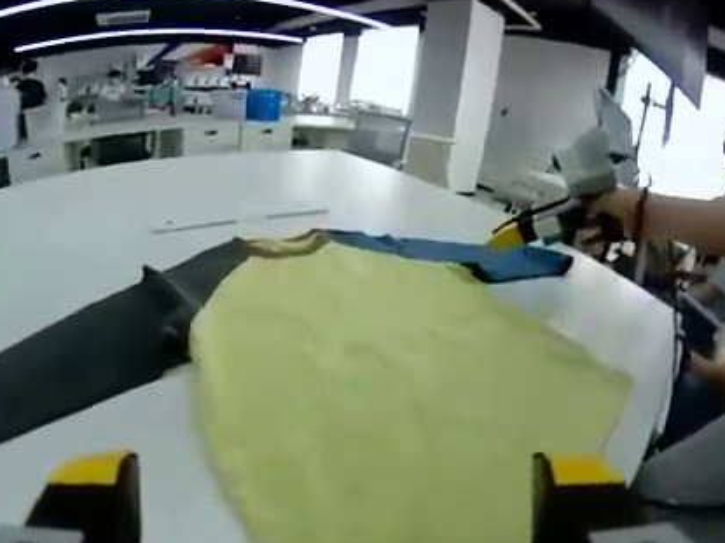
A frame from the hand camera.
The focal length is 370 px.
Operator: How much distance separates the camera from pixel (601, 294)?
Options: 30.0 cm | 51.9 cm
Robot: 51.9 cm
Operator: How far off is pixel (538, 383) from whoever took this picture?
Options: 129.9 cm | 13.9 cm | 61.7 cm | 29.3 cm
Robot: 29.3 cm
Operator: Find the depth of pixel (446, 447).
Options: 4.6 cm | 21.8 cm | 10.1 cm | 2.1 cm
Robot: 21.8 cm
Operator: What distance is there between pixel (393, 482) and pixel (446, 447)?
Options: 4.8 cm | 8.6 cm
Robot: 4.8 cm
Operator: Please give distance of pixel (404, 528) from pixel (538, 149).
Options: 535.8 cm | 340.2 cm
Robot: 535.8 cm
Operator: the depth at pixel (500, 388)?
Options: 47.3 cm | 16.6 cm | 28.0 cm
Robot: 28.0 cm
